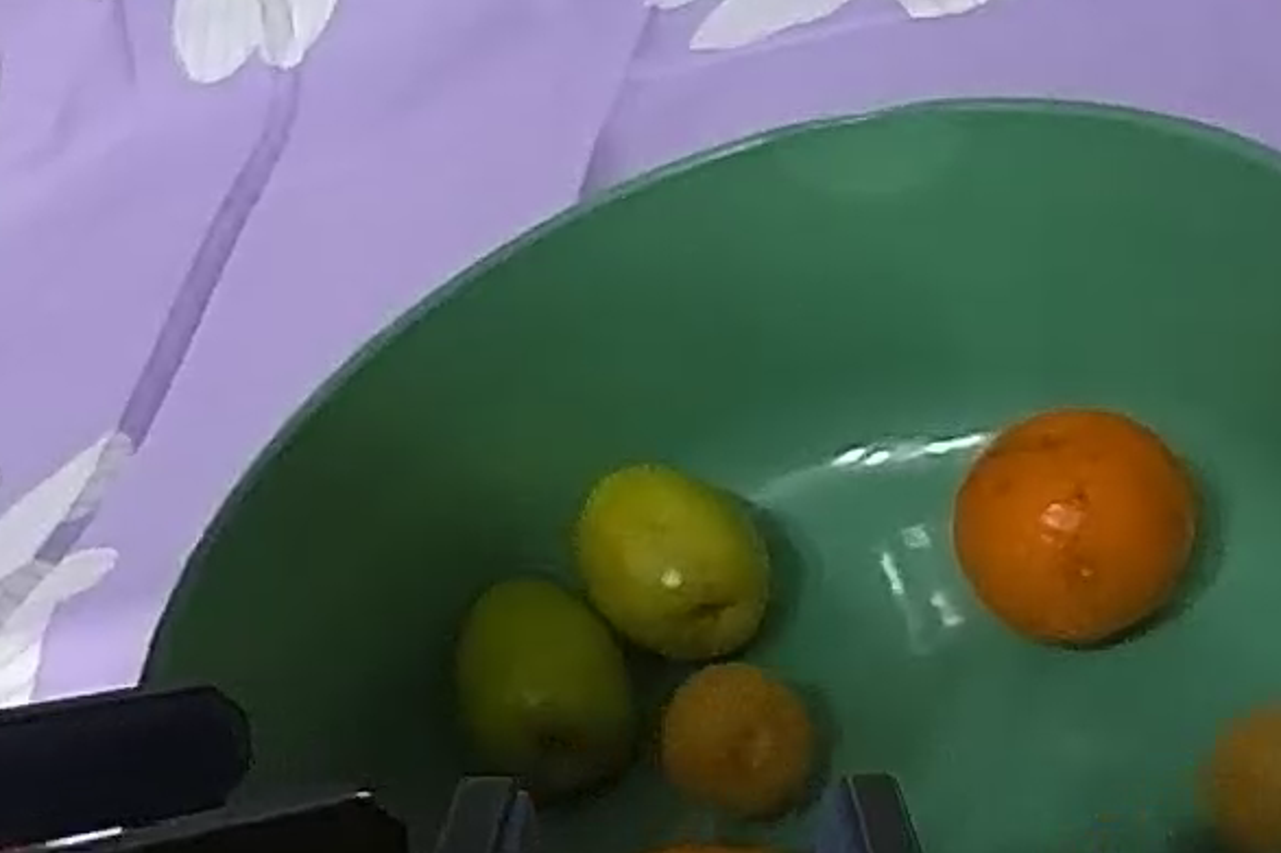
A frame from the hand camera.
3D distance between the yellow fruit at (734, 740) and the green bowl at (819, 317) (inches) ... 3.5
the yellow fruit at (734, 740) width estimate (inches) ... 1.1
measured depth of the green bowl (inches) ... 10.6
